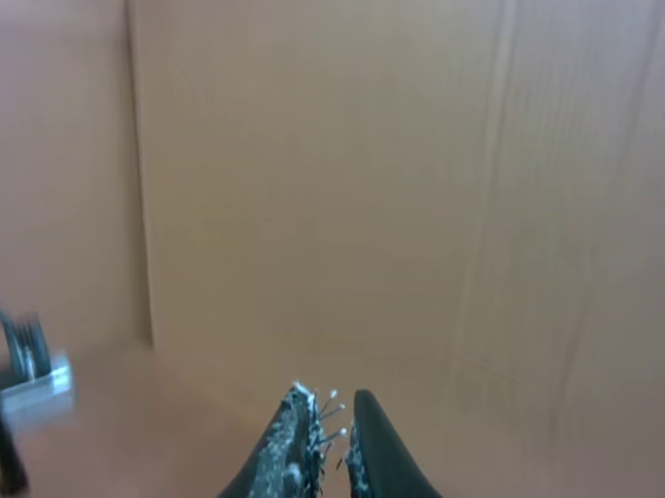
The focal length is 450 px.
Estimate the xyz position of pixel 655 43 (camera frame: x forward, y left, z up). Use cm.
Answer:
(40.9, -30.3, 19.3)

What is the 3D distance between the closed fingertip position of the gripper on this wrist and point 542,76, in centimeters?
48.6

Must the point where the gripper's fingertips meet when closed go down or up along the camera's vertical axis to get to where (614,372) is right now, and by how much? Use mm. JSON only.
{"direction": "down", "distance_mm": 109}

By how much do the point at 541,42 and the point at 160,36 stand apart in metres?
0.637

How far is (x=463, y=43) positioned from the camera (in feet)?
1.657

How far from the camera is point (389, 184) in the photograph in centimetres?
60.7

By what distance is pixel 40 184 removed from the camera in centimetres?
83.2

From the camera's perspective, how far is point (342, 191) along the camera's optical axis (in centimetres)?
65.4

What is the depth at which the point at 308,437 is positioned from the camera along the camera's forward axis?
0.233ft

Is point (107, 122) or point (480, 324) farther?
point (107, 122)

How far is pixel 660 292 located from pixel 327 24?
0.514 meters

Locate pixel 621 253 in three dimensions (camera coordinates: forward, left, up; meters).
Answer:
(0.474, -0.311, -0.005)

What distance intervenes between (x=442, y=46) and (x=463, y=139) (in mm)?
110

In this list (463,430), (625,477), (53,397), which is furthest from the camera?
(463,430)

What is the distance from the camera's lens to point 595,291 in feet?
1.637

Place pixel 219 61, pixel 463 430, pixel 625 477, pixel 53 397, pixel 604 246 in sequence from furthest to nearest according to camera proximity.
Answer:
1. pixel 219 61
2. pixel 463 430
3. pixel 625 477
4. pixel 604 246
5. pixel 53 397

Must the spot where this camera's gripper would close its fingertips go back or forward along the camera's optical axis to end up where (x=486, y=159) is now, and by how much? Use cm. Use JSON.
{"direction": "forward", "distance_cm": 43.1}

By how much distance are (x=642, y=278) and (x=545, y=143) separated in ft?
0.583

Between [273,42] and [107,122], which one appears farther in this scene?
[107,122]

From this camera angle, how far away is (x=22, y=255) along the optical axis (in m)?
0.836

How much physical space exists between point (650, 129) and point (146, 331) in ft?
3.409

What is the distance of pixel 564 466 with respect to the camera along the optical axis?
56.9 centimetres

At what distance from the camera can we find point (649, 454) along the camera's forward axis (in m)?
0.508

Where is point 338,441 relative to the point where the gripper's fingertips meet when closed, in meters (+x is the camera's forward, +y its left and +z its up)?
(0.671, -0.009, -0.295)

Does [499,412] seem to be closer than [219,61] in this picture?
Yes

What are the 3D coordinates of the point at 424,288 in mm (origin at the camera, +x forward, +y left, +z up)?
(619, -127, -54)

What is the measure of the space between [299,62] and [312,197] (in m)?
0.193
